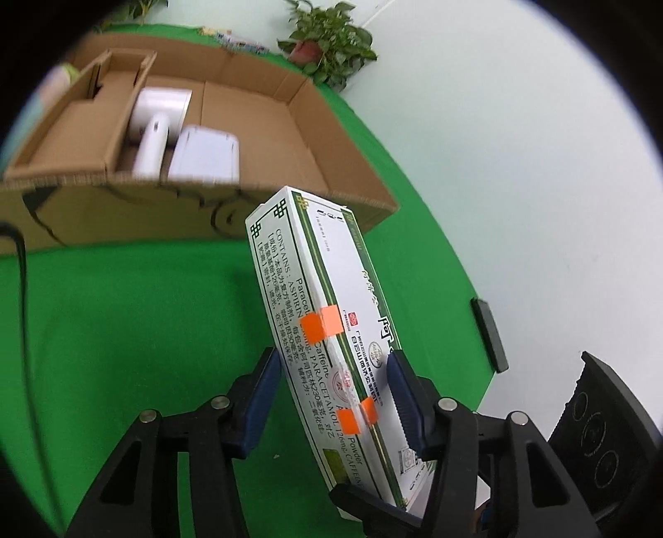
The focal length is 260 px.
Operator: Is point (145, 209) farther from the camera than point (130, 183), or is it the other way around?
Robot: point (145, 209)
Operator: What's the depth to the cloth seen at (137, 315) in centimetres? Leave out the unit.
Robot: 12.9
Operator: What's the z-distance of point (311, 142) from the camera in centimetres? Leave out the unit.
Robot: 35.1
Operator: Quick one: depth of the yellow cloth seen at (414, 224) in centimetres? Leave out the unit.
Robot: not visible
Operator: If I'm looking through this camera, how far away is the carton seen at (257, 99) in centimetres? Leave out the unit.
Robot: 34.2
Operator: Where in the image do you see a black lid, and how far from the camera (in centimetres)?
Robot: not visible
